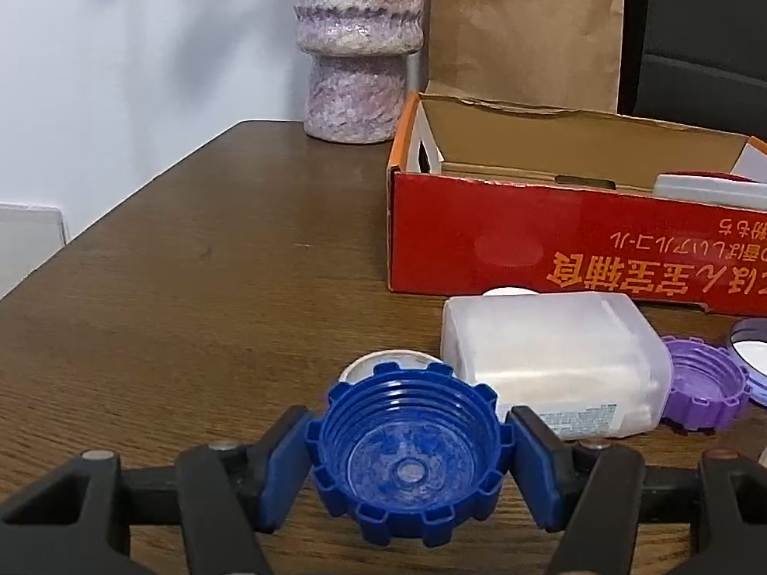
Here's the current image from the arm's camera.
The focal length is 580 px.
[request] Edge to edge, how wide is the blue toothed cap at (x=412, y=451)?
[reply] I'd say 1.9 in.
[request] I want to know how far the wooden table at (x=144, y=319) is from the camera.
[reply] 11.1 in from the camera.
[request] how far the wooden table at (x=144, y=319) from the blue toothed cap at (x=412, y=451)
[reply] roughly 7.8 in
